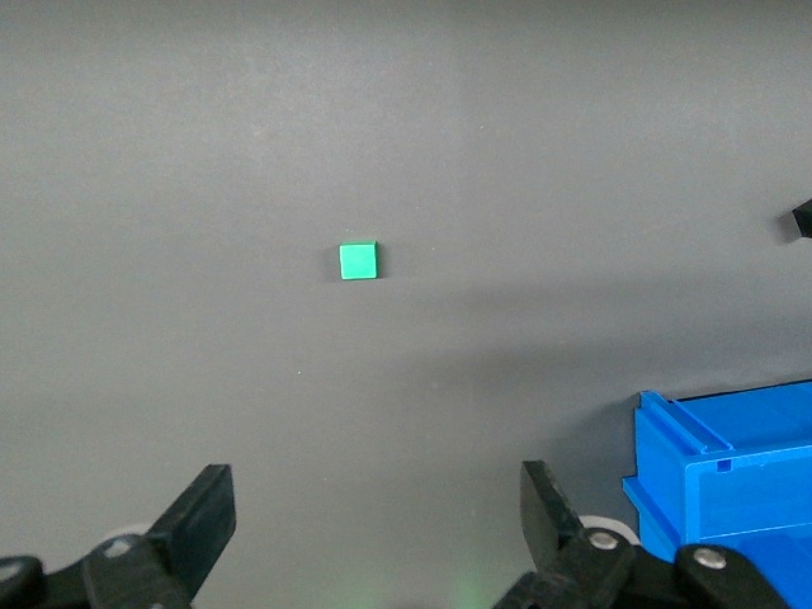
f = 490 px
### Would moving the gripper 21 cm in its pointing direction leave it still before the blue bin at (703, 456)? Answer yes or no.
Yes

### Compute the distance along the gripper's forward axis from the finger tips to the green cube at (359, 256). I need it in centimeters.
35.7 cm from the fingertips.

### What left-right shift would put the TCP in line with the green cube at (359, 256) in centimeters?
For the green cube at (359, 256): 4.3 cm left.

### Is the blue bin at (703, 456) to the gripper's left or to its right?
For the blue bin at (703, 456), it's right.

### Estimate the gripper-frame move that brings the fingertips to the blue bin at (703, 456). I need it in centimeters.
The gripper should go 28.1 cm right, 9.7 cm down and 27.9 cm forward.

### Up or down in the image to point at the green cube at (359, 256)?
I'd say up.

